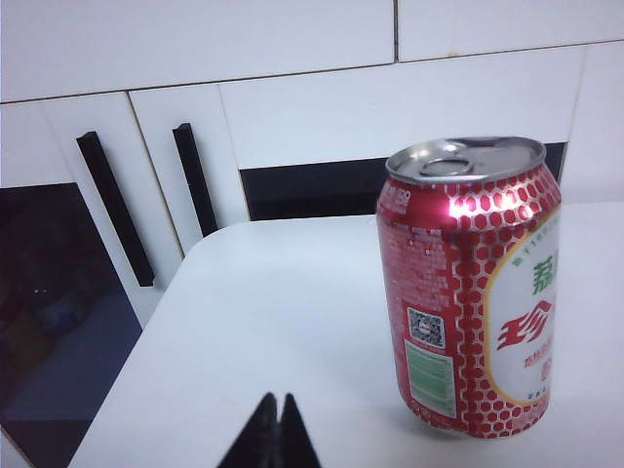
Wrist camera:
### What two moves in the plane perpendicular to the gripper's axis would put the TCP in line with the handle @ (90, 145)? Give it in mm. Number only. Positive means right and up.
(-175, -43)

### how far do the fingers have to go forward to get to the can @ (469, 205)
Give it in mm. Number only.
63

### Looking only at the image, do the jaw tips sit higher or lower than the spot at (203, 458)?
higher

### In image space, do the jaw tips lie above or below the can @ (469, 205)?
below

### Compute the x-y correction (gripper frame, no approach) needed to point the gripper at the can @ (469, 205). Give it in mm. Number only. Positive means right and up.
(55, 16)

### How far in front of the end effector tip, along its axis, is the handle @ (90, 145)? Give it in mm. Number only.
267

